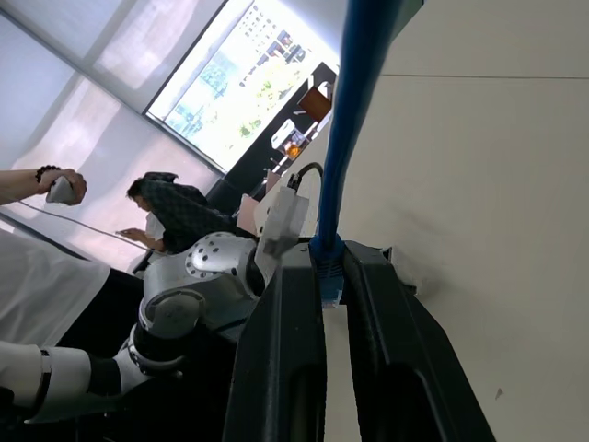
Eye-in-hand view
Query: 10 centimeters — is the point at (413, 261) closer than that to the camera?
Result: No
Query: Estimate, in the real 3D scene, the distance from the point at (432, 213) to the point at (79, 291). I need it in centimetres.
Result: 76.3
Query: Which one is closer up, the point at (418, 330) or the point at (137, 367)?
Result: point at (418, 330)
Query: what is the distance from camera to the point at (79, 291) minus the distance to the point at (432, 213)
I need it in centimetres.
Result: 44.8
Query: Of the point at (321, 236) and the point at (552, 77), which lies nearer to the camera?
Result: point at (321, 236)
